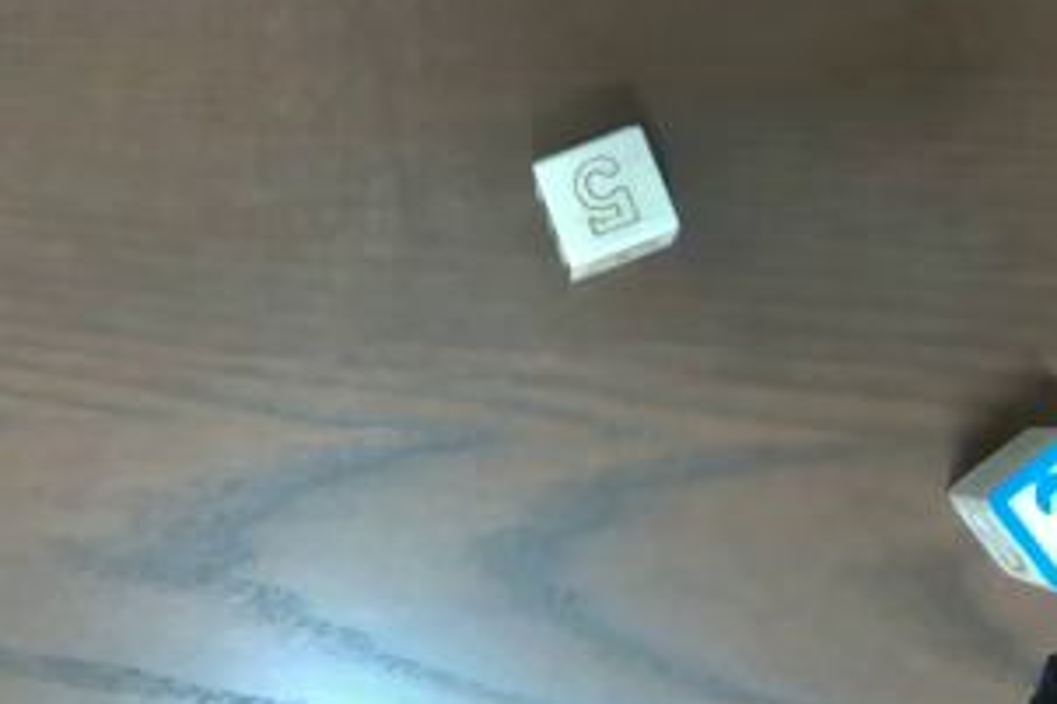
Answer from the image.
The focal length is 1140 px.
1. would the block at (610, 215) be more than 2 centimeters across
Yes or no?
Yes.
